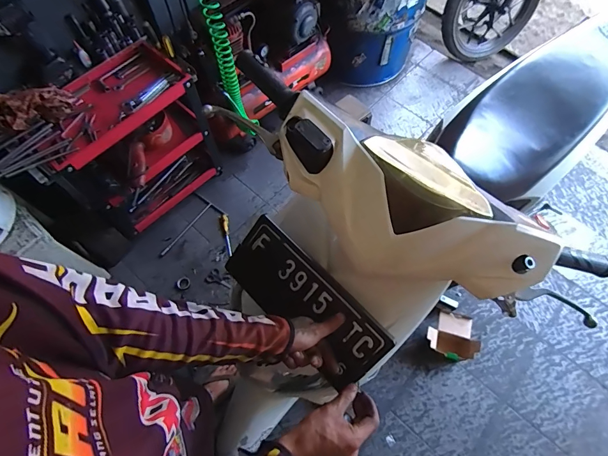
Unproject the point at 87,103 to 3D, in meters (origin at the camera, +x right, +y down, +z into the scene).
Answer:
(-0.678, -0.390, 1.120)

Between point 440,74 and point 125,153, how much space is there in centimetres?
161.0

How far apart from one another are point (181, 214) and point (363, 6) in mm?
1166

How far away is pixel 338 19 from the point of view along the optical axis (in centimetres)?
155.9

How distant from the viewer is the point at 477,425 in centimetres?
123.4

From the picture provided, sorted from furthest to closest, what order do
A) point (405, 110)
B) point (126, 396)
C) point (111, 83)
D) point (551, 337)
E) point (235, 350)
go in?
point (405, 110), point (551, 337), point (111, 83), point (235, 350), point (126, 396)

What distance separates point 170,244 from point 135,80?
0.627m

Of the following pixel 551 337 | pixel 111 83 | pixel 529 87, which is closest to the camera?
pixel 529 87

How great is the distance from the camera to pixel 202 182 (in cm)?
152.8

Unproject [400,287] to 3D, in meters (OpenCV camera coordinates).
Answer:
(0.146, 0.090, 0.539)

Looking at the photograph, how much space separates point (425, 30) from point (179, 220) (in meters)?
1.786

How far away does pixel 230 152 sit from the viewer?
5.304ft

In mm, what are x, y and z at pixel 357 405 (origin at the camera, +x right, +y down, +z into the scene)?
(78, 256, 514)

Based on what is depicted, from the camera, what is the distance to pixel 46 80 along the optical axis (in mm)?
1074

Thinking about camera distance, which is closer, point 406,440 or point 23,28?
point 23,28

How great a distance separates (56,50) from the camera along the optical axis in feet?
3.646

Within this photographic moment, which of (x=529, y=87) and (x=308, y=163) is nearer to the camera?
(x=308, y=163)

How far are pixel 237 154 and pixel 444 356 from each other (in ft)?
3.872

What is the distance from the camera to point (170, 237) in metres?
1.488

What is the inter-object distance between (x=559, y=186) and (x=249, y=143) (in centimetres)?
142.3

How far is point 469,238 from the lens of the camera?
0.463m

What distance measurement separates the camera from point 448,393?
1269 millimetres

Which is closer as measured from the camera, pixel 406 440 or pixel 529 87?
pixel 529 87
